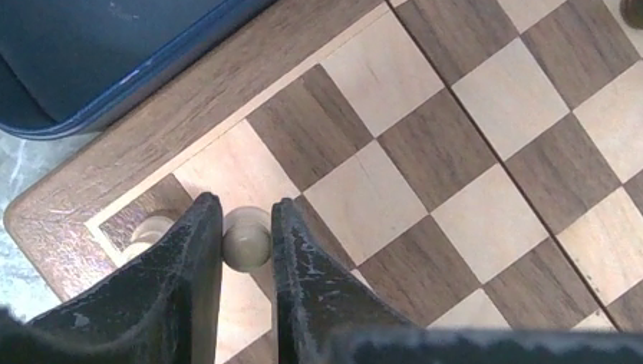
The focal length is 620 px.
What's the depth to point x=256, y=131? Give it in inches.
7.8 inches.

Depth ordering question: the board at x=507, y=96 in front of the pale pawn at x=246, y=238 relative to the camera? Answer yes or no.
No.

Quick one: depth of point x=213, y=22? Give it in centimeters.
16.2 centimeters.

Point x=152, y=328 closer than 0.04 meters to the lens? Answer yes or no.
No.

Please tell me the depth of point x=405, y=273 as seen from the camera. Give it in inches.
8.3 inches.

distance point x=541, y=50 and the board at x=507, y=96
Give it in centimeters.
1.9 centimeters.

